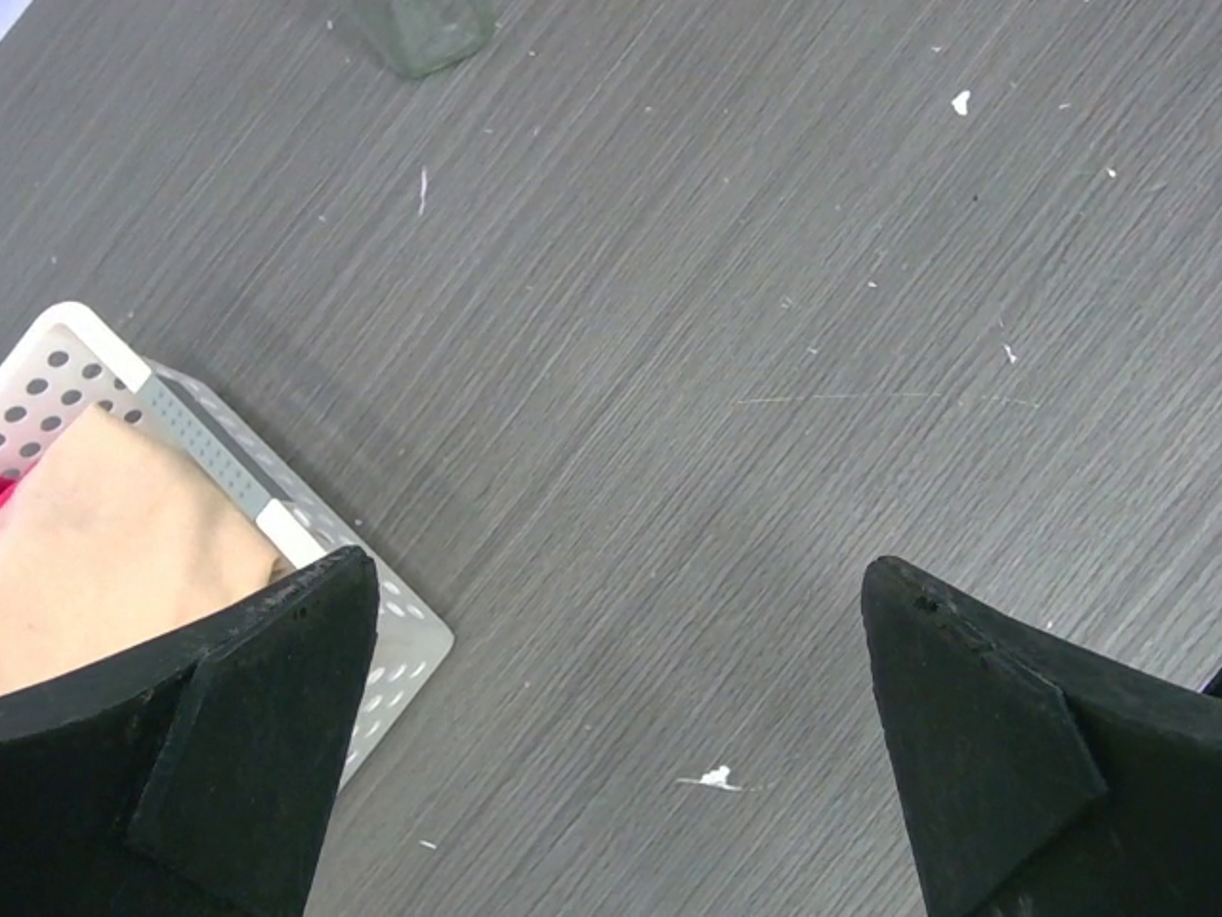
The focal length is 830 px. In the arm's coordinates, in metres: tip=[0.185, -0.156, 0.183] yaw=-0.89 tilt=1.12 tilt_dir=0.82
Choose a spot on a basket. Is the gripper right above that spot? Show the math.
Basket: at (71, 371)
Where the gripper would land: (754, 611)
Gap right in the picture ≈ -0.277 m
Gap up in the picture ≈ 0.102 m
Picture right, in the arm's axes = (cos(yaw), sin(yaw)) = (cos(-0.89), sin(-0.89)) = (0.629, -0.777)
Picture up, in the arm's axes = (-sin(yaw), cos(yaw)) = (0.777, 0.629)
Move = gap right × picture right + gap up × picture up = -0.277 × (0.629, -0.777) + 0.102 × (0.777, 0.629) = (-0.095, 0.279) m
Goal = tip + move = (0.185, -0.156) + (-0.095, 0.279) = (0.090, 0.123) m
Length of the move = √((-0.095)² + 0.279²) = 0.295 m
Lined up (within 0.02 m)? 0.295 ≥ 0.02, so no
